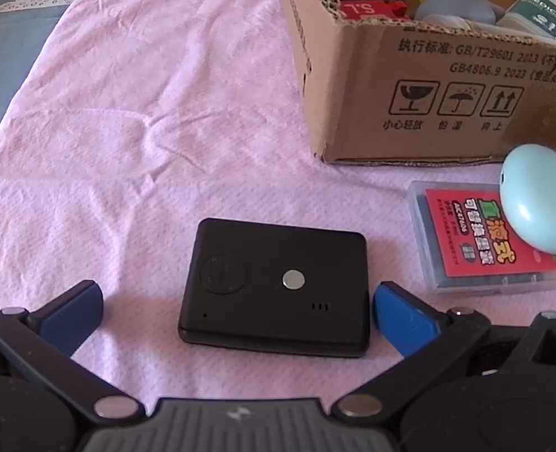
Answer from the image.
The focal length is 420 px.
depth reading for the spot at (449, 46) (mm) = 139
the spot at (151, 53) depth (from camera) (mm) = 235
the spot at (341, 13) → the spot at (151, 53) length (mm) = 148
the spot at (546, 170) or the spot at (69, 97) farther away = spot at (69, 97)
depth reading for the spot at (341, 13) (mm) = 134
